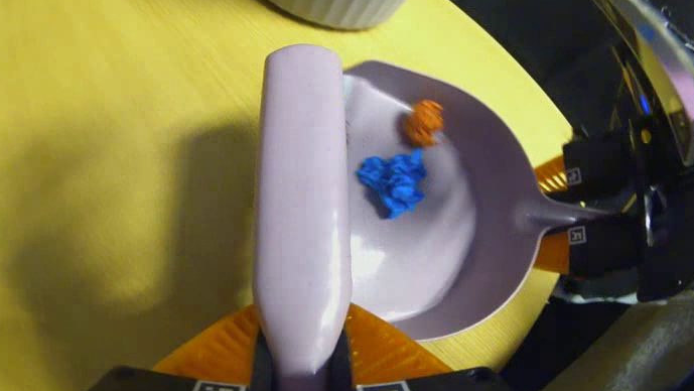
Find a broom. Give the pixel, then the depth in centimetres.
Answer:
302,191, 11.1 cm
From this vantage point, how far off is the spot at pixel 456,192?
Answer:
The spot at pixel 456,192 appears at a camera distance of 28.5 cm.
